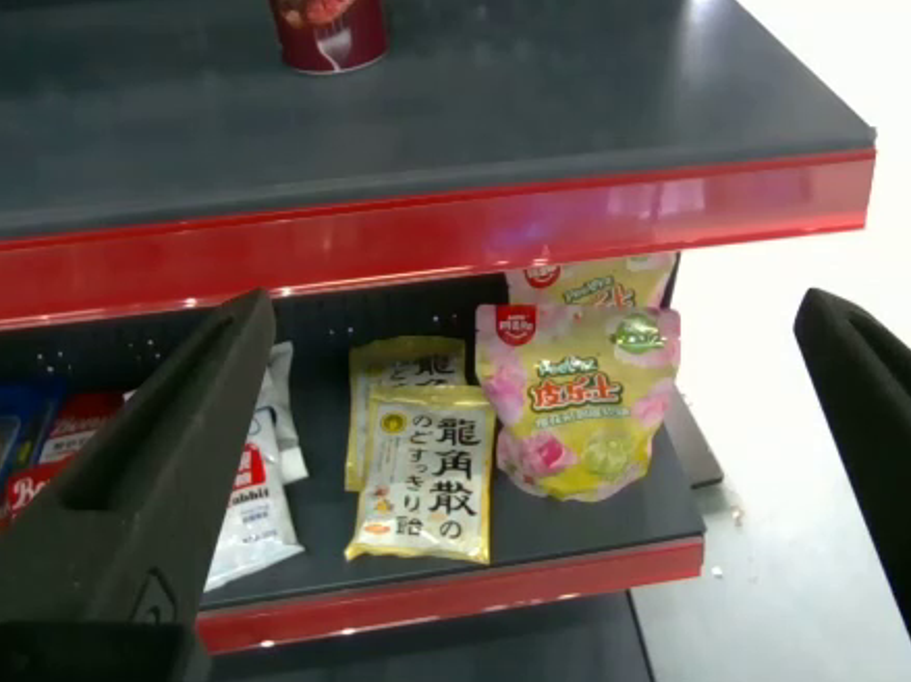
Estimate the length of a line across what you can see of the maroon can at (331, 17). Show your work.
True size ≈ 6.1 cm
Edges: (274, 17), (382, 17)
Size in pixels = 382 − 274 = 108 px
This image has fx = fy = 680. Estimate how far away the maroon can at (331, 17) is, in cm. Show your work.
Depth = focal length × true size ÷ size in pixels = 680 × 6.1 ÷ 108 = 38.4 cm
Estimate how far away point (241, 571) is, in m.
0.63
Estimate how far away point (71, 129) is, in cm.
37.3
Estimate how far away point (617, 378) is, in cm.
59.5
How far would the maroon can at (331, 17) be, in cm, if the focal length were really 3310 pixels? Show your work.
Depth = focal length × true size ÷ size in pixels = 3310 × 6.1 ÷ 108 = 187.0 cm
